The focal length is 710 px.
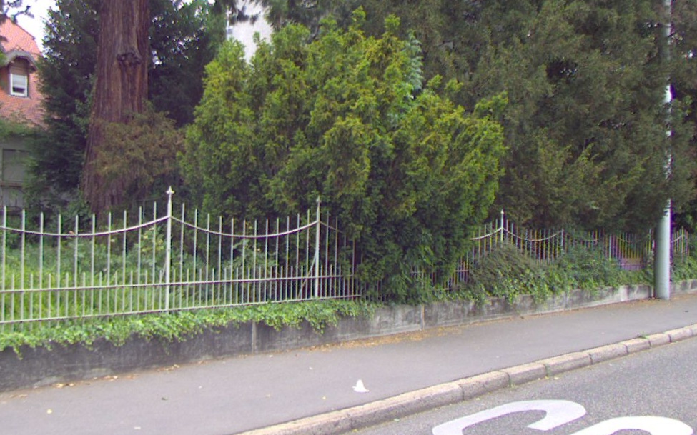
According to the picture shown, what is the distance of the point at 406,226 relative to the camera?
9478mm

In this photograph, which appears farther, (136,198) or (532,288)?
(136,198)

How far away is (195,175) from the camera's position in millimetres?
9970

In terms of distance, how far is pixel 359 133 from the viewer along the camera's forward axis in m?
8.80

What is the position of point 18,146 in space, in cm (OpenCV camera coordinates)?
(-1385, -290, 2805)

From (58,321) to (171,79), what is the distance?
18.1 meters

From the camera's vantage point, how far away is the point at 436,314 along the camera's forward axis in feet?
33.6

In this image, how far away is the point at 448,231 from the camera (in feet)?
35.0

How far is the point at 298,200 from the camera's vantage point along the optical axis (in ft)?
29.4

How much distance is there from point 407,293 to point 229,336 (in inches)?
131

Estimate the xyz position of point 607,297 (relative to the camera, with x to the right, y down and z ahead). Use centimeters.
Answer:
(484, 148, 1479)

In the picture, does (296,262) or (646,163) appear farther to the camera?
(646,163)

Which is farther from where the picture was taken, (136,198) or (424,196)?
(136,198)

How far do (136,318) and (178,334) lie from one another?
16.8 inches

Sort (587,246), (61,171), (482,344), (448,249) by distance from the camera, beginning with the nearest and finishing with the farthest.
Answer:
(482,344)
(448,249)
(587,246)
(61,171)

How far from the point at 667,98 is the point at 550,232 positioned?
16.4ft

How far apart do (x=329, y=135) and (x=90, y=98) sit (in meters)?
12.2

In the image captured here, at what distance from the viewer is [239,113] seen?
928cm

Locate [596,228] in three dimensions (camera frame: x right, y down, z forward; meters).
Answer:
(4.74, 0.22, 15.07)

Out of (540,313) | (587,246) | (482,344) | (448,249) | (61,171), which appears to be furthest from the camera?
(61,171)

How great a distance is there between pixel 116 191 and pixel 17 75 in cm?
1626

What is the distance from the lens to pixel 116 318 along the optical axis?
633cm

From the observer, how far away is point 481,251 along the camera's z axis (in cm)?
1165
